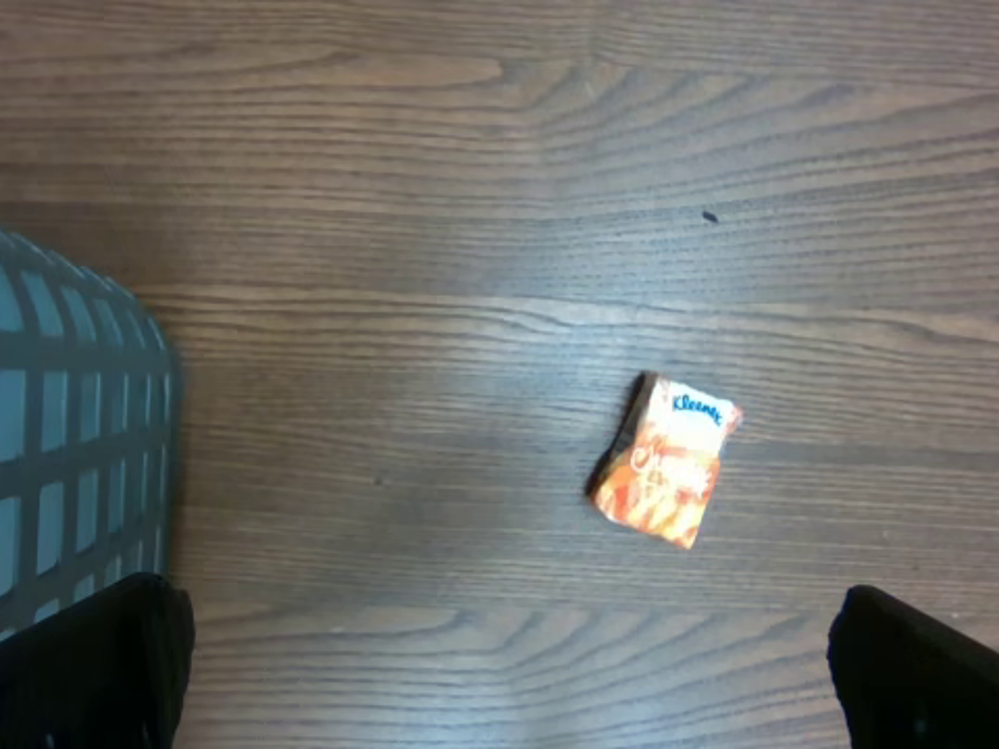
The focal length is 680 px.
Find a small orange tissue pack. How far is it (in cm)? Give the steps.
Position in the image: (658, 475)
Edge pixels: (638, 529), (693, 389)
Span in pixels = √((693 − 638)² + (529 − 389)²) = 150 px
Real span ≈ 7.2 cm
Depth = focal length × real span / span in pixels = 680 × 7.2 / 150 = 32.6 cm
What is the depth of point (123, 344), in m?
0.255
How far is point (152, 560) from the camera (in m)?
0.305
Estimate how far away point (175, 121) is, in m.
0.343
